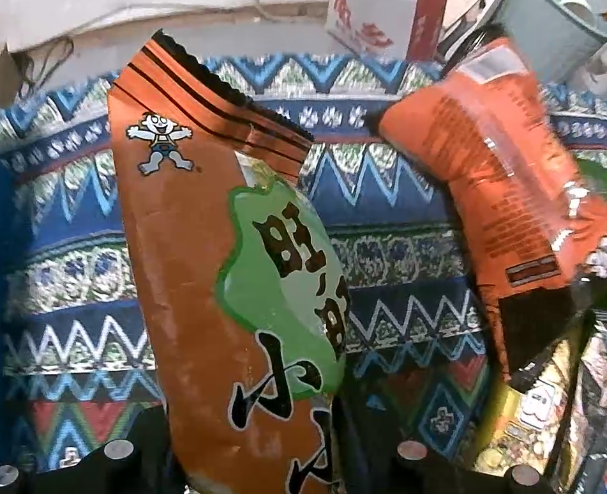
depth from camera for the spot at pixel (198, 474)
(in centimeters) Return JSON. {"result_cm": 6.9}
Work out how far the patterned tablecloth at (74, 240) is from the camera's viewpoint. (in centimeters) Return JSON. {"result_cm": 16.3}
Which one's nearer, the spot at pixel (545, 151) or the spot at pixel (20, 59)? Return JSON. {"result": "spot at pixel (545, 151)"}
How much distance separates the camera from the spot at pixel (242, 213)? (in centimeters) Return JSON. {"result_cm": 8.6}
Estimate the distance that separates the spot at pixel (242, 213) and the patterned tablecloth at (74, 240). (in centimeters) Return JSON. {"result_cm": 12.2}
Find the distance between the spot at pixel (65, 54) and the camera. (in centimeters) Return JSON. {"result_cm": 66.6}
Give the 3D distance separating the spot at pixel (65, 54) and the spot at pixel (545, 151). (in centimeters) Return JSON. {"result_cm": 89.7}
